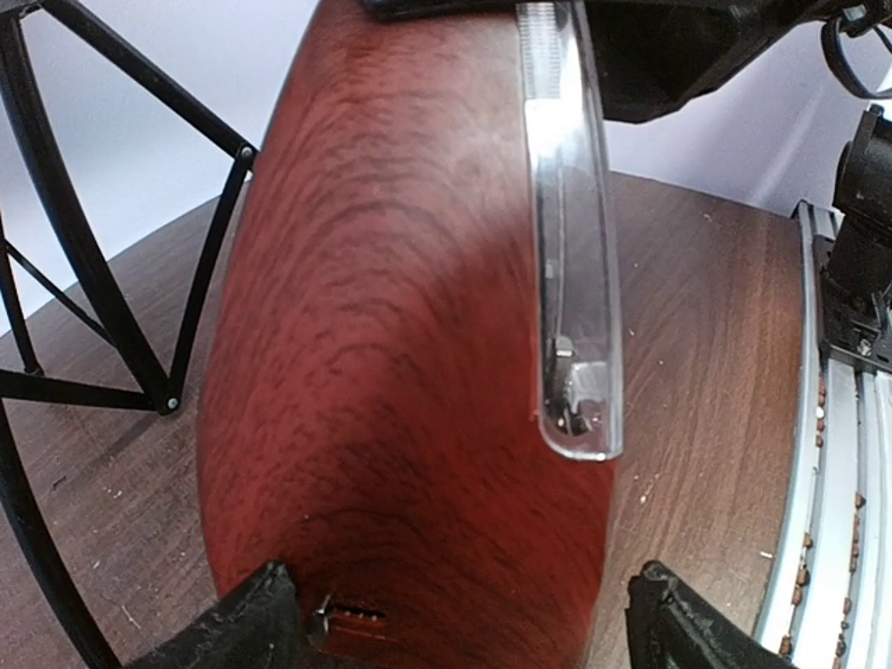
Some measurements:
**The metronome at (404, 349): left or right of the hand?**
Left.

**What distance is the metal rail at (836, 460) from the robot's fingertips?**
Approximately 9.4 in.

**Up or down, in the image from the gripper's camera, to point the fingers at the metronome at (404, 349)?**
Up.

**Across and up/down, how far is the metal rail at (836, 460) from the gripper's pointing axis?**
Right: 8.4 in, then down: 2.1 in.

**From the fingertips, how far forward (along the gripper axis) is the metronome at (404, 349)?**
Approximately 0.4 in.

